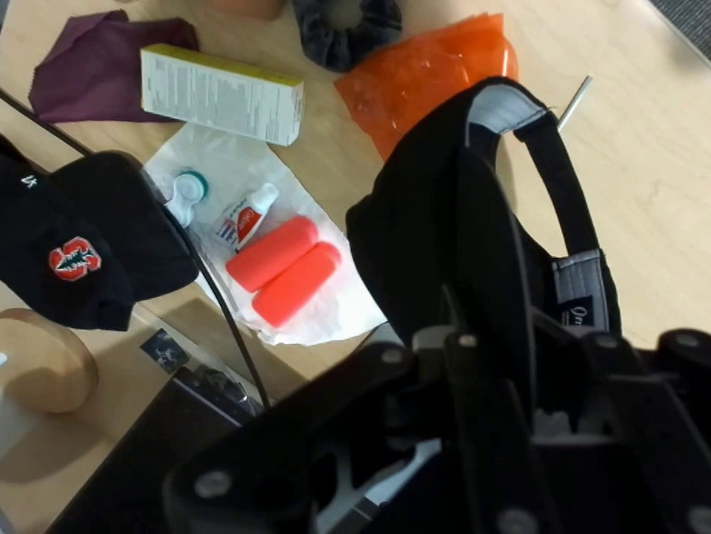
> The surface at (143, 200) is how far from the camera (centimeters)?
Around 52.3 cm
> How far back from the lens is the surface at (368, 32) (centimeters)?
Around 41.6 cm
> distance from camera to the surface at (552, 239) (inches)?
Around 18.4 in
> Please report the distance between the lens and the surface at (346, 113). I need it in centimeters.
Around 47.7 cm
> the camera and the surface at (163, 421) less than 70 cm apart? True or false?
True
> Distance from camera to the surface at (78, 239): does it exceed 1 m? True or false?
False
